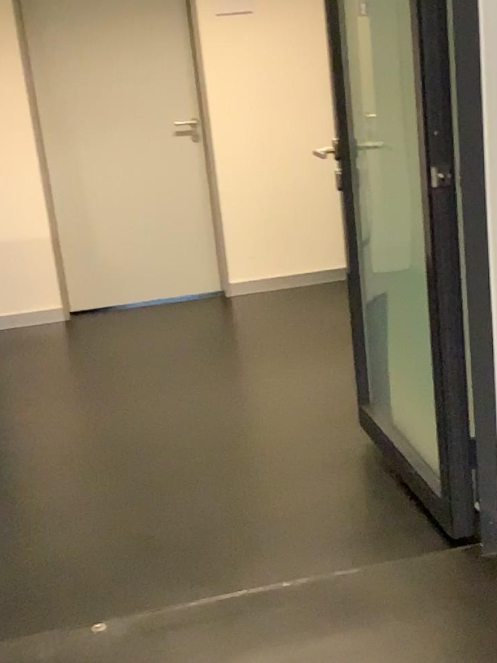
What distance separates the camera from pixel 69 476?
3837 millimetres

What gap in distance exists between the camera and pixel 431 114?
2.67 metres

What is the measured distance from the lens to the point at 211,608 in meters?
2.74

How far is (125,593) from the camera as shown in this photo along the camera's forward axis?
291cm

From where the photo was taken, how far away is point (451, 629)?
8.22 ft

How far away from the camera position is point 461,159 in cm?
260

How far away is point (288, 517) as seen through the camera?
10.8 feet

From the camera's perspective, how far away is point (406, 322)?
3.41 metres

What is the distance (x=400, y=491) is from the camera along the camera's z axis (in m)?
3.35
